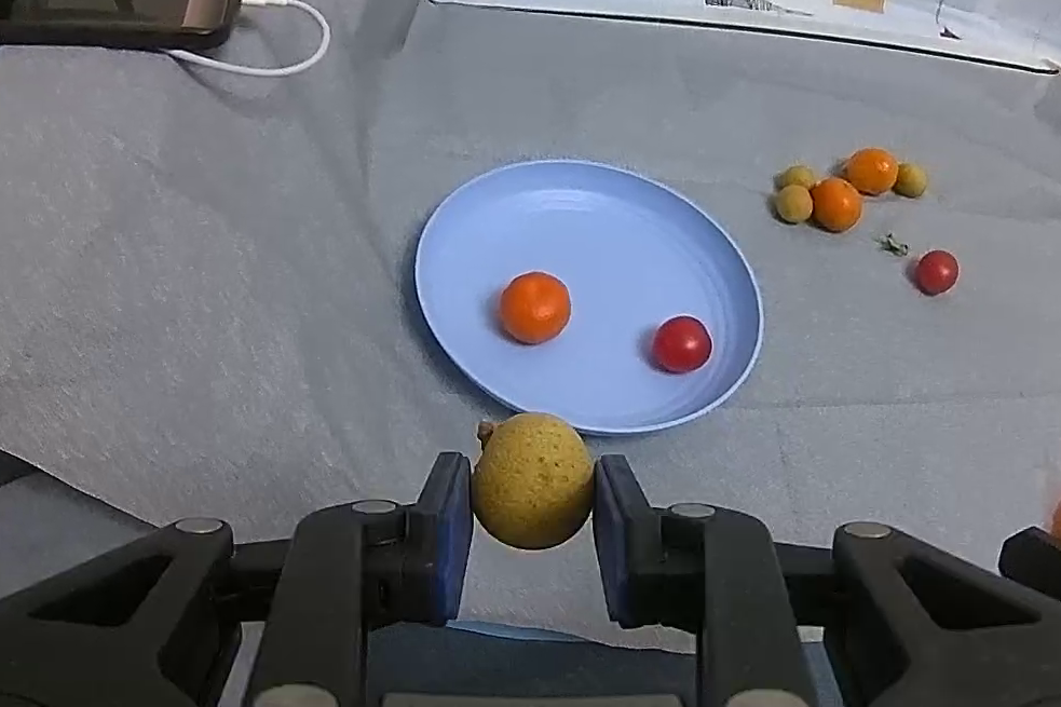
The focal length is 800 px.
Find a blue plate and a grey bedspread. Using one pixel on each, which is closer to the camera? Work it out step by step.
Blue plate: pixel (451, 249), depth ≈ 45.6 cm
Grey bedspread: pixel (127, 249), depth ≈ 27.6 cm
Comparison: 27.6 < 45.6
Closer: grey bedspread
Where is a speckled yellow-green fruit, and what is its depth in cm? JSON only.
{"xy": [534, 494], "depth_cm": 13.0}
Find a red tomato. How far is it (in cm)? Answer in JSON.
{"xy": [683, 343], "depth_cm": 42.6}
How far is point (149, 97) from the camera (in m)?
0.31
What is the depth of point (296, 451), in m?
0.30
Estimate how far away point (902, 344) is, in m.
0.48
